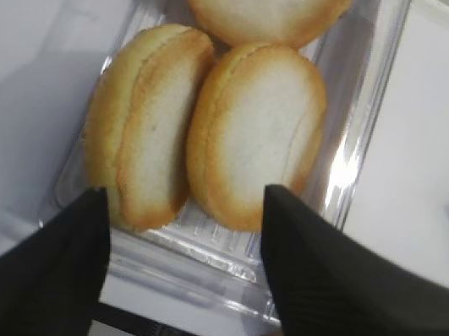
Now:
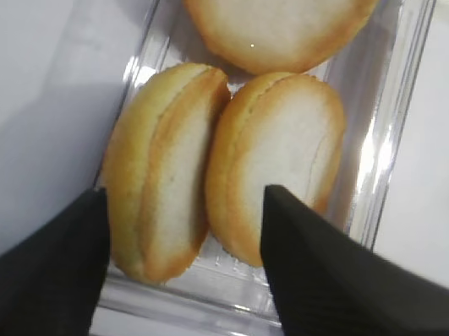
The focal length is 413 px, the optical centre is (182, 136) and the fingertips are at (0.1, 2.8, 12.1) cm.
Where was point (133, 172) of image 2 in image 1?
[116, 110]
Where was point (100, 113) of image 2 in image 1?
[86, 81]
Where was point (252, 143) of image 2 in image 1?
[233, 104]
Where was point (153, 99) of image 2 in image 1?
[138, 46]
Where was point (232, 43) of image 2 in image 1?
[221, 19]
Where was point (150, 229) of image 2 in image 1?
[128, 169]
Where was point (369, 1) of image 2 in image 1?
out of view
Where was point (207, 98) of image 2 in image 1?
[192, 59]
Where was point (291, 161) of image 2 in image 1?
[271, 130]
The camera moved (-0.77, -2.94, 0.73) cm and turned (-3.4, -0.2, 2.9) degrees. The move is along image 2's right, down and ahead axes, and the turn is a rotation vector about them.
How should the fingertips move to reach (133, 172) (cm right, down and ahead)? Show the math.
In image 1: (116, 110)
Lens distortion: small
With the camera's turn undone = (116, 110) rotated by (3.4, 0.2, -2.9) degrees = (115, 89)
Shift in y = 89 - 172 = -83 px
Pixels from centre = 89 - 136 = -47 px
Depth = (focal length * move down - pixels from centre * move ahead) / shift = (413 * (-2.94) - (-47) * 0.73) / (-83) = (-1214.22 - (-34.31)) / (-83) = -1179.91 / (-83) = 14.2 cm
Right of the camera = (x - centre x) * depth / focal length = (133 - 182) * 14.2 / 413 = -1.7 cm
Down from the camera = (y - centre y) * depth / focal length = (172 - 136) * 14.2 / 413 = 1.2 cm
From the fingertips = (right, down, depth) - fingertips = (-1.7, 1.2, 14.2) - (0.1, 2.8, 12.1) = (-1.8, -1.6, 2.1) cm
Between the fingers? no
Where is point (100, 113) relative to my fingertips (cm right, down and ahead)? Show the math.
In image 1: (86, 81)
Lens distortion: small
With the camera's turn undone = (86, 81) rotated by (3.4, 0.2, -2.9) degrees = (83, 61)
Shift in y = 61 - 113 = -52 px
Pixels from centre = 61 - 136 = -75 px
Depth = (focal length * move down - pixels from centre * move ahead) / shift = (413 * (-2.94) - (-75) * 0.73) / (-52) = (-1214.22 - (-54.75)) / (-52) = -1159.47 / (-52) = 22.3 cm
Right of the camera = (x - centre x) * depth / focal length = (100 - 182) * 22.3 / 413 = -4.4 cm
Down from the camera = (y - centre y) * depth / focal length = (113 - 136) * 22.3 / 413 = -1.2 cm
From the fingertips = (right, down, depth) - fingertips = (-4.4, -1.2, 22.3) - (0.1, 2.8, 12.1) = (-4.5, -4.0, 10.2) cm
Between the fingers? no
